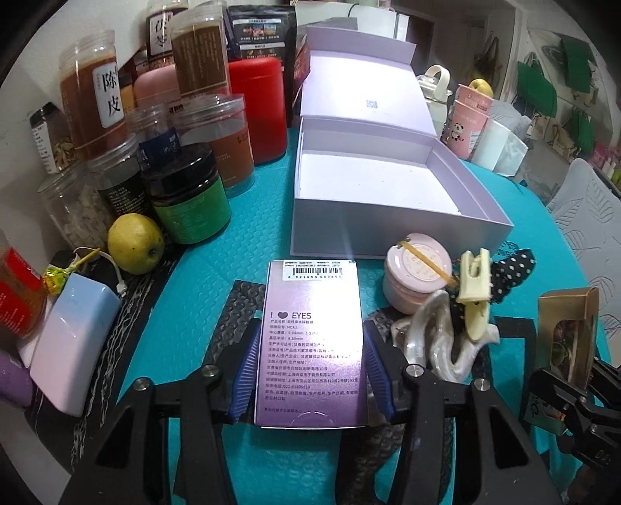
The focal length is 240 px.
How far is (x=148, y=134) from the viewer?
180 mm

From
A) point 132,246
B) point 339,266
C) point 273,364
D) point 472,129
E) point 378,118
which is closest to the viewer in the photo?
point 273,364

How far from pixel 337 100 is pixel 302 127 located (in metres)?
0.092

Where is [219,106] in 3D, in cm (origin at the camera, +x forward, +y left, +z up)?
(18.6, 8.8, 15.4)

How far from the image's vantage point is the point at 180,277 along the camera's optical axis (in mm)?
185

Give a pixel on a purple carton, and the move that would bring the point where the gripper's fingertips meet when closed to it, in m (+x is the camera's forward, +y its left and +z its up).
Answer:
(312, 341), offset (-0.022, -0.002, -0.002)

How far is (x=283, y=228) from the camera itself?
0.228 metres

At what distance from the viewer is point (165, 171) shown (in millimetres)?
156

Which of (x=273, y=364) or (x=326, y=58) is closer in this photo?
(x=273, y=364)

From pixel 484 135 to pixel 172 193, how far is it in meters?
0.576

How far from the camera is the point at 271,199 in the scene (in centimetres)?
25.8

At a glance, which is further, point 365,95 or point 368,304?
point 365,95

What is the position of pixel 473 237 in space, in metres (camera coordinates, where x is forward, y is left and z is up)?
(0.187, -0.156, 0.024)

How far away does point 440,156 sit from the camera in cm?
30.6

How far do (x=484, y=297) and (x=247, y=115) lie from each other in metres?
0.308

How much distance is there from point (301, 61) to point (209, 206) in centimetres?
34.0

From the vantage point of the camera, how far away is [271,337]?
0.109 metres

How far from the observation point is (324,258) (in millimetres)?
206

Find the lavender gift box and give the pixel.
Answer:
[387, 202]
